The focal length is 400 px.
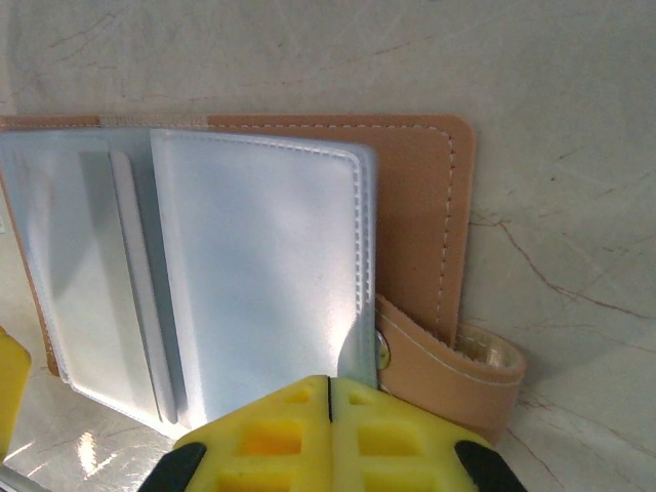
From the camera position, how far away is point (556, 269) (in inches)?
2.83

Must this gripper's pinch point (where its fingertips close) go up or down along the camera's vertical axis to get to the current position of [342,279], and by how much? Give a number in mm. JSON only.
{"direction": "up", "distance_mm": 29}

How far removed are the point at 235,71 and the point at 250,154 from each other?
2.4cm

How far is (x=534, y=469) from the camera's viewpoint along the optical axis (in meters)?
0.09

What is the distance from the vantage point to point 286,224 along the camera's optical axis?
8.1cm

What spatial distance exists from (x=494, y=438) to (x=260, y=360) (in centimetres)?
5.3

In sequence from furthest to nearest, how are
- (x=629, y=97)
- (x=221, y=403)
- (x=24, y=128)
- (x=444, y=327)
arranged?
1. (x=24, y=128)
2. (x=221, y=403)
3. (x=444, y=327)
4. (x=629, y=97)

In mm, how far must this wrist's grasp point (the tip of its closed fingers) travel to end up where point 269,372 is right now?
16

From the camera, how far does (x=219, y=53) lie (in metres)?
0.09

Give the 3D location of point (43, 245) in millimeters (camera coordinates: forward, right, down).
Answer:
(129, -91, -1)

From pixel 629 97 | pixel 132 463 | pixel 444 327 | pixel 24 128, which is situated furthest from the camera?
pixel 132 463

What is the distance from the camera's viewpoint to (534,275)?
0.242 feet

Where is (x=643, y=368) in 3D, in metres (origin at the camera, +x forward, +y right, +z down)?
(0.070, 0.056, 0.021)

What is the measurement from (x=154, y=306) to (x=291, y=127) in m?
0.06

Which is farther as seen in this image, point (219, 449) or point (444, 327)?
point (444, 327)

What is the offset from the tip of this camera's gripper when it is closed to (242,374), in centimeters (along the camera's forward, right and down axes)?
(0.9, -2.2, -0.3)

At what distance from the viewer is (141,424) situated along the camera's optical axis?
0.16 m

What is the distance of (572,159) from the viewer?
0.07m

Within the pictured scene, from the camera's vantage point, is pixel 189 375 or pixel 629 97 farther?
pixel 189 375

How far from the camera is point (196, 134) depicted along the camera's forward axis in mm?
86

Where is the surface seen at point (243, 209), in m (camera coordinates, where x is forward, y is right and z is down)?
(0.085, -0.017, -0.008)

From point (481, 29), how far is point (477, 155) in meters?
0.02

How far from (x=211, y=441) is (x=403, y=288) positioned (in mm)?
46

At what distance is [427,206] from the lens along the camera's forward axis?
77mm

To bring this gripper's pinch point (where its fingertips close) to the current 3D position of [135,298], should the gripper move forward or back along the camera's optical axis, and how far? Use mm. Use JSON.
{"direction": "forward", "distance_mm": 21}

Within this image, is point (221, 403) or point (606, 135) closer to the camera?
point (606, 135)

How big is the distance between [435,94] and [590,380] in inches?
2.38
